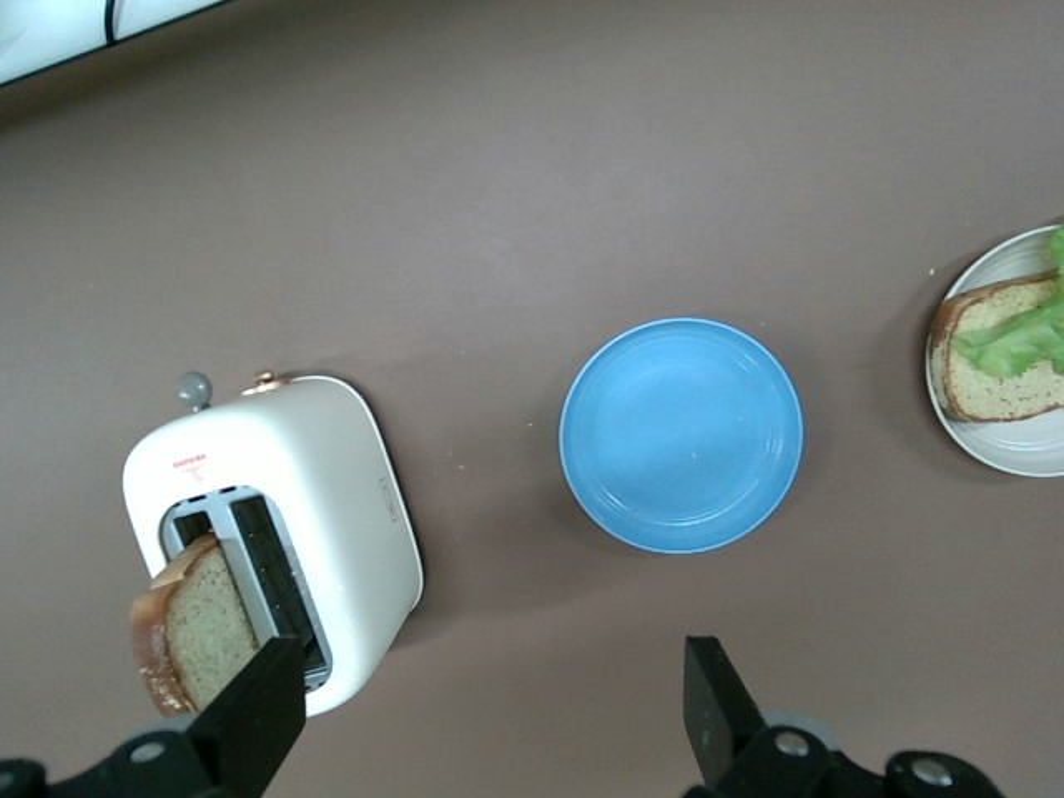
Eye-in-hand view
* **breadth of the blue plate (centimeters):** 19.9
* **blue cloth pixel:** Not in view.
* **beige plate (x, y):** column 1016, row 446
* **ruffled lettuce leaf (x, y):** column 1024, row 334
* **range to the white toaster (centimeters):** 43.0
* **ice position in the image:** Ice not found.
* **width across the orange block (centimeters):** Not in frame.
